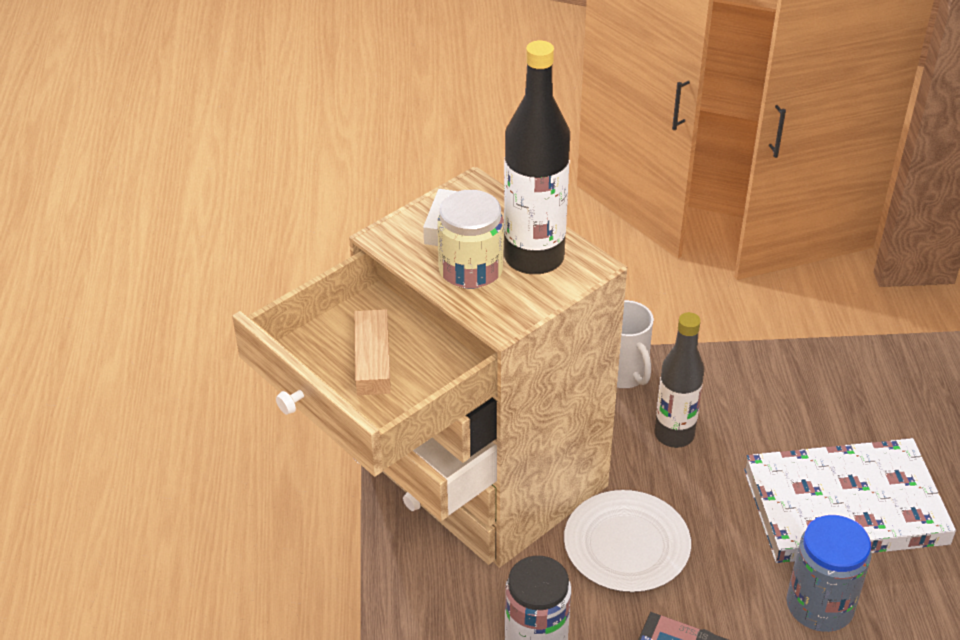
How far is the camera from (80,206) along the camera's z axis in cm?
360.9

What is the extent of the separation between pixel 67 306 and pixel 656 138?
56.08 inches

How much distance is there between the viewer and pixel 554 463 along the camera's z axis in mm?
1900

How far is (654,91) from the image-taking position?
323.7cm

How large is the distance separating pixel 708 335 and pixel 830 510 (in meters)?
1.305

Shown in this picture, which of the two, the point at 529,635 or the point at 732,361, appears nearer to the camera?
the point at 529,635

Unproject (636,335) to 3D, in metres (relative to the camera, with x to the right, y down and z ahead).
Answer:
(0.231, 0.023, 2.115)

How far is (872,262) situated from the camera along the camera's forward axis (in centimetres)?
344.1

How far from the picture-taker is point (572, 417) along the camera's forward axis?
186.8 centimetres

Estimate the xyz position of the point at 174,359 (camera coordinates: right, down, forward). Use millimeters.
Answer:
(-686, 89, 3213)

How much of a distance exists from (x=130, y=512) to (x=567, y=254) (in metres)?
1.456

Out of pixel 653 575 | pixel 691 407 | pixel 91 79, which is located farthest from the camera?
pixel 91 79

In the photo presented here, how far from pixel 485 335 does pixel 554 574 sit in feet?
1.051

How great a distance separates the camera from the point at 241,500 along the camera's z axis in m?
2.918

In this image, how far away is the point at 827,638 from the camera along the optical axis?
1.862m

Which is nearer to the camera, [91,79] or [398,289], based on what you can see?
[398,289]

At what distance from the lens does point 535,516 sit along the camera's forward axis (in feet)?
6.370
